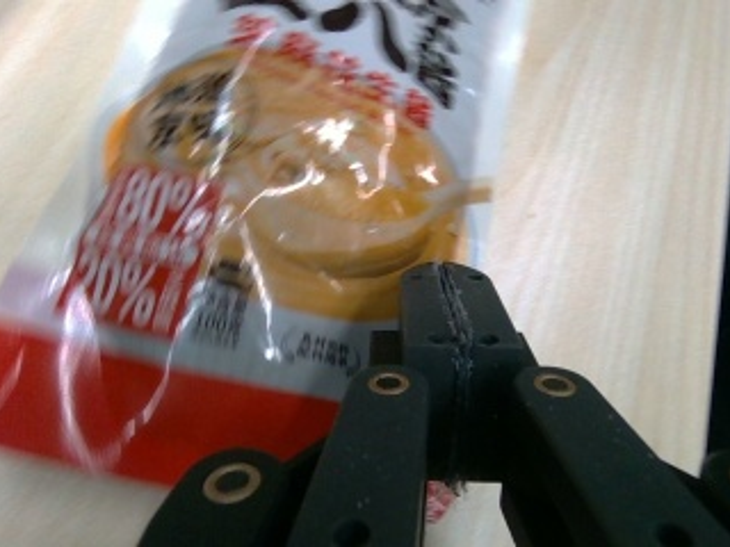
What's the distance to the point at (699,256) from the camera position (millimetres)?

133 millimetres.

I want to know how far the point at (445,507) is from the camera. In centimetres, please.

9.7 centimetres.

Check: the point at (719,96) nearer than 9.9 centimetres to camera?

No.

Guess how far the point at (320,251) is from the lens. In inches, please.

4.2 inches.

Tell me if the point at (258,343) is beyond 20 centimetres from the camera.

No.

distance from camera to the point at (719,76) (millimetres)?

153 millimetres.

